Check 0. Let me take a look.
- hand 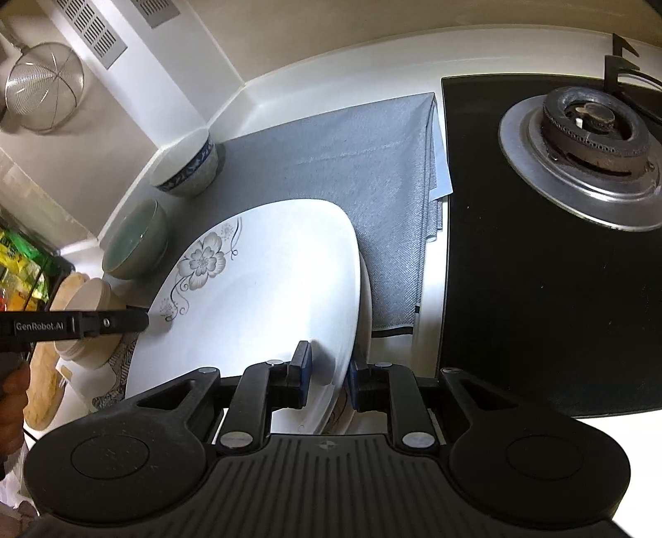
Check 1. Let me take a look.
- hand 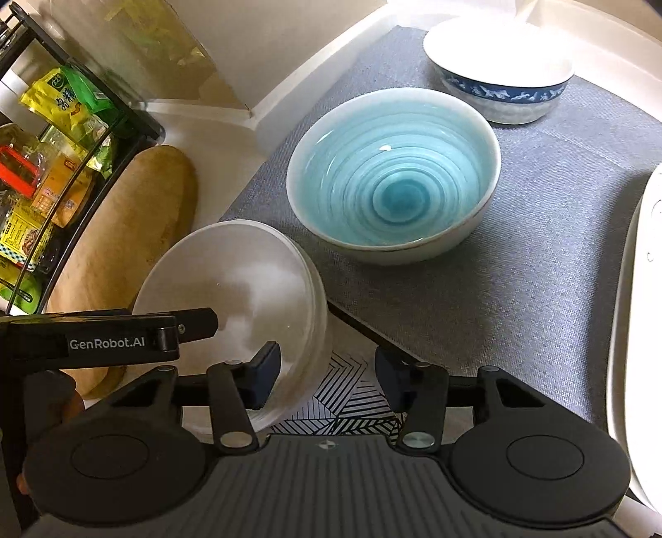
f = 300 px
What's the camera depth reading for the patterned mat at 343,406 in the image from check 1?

16.4 centimetres from the camera.

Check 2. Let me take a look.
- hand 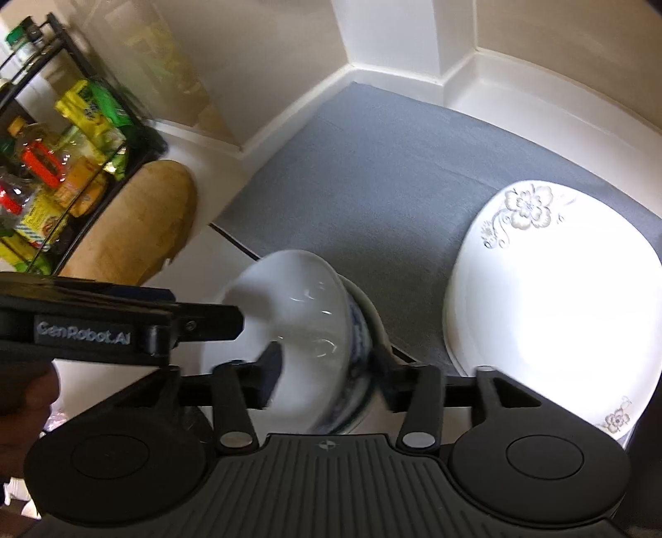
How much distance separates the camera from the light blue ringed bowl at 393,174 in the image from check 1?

20.5 centimetres or so.

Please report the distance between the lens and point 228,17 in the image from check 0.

Approximately 37.6 centimetres.

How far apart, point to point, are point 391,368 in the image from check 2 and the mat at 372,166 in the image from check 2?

Around 28.7 centimetres, point to point.

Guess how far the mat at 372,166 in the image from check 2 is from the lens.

Close to 34.0 centimetres.

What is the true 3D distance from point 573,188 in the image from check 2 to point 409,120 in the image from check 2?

Roughly 22.0 centimetres.

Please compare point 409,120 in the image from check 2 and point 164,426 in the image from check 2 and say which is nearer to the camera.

The nearer one is point 164,426 in the image from check 2.

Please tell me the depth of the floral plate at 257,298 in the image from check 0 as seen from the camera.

About 21.0 centimetres.

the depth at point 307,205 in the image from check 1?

Close to 17.2 centimetres.

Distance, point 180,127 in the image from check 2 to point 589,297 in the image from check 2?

The distance is about 58.2 centimetres.

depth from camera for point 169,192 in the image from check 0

Roughly 39.0 centimetres.

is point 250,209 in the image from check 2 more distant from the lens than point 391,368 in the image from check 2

yep

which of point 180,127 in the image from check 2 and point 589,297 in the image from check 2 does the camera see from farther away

Point 180,127 in the image from check 2 is deeper.

